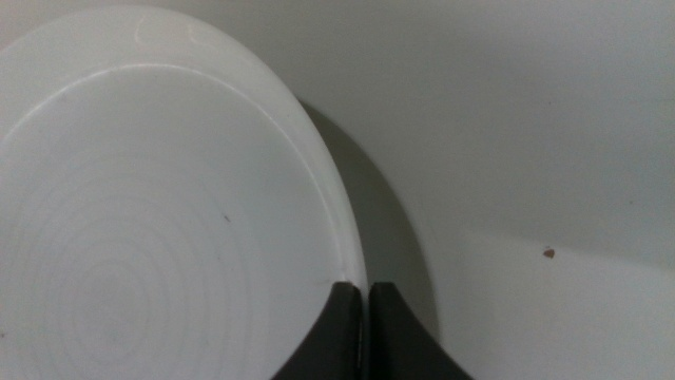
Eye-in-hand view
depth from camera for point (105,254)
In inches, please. 6.5 in.
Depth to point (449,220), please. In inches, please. 6.0 in.
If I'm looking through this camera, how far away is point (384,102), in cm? 16.5 cm.
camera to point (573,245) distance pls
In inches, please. 5.6 in.
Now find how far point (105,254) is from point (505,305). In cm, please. 13.2 cm.
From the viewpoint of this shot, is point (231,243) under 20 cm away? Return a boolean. True
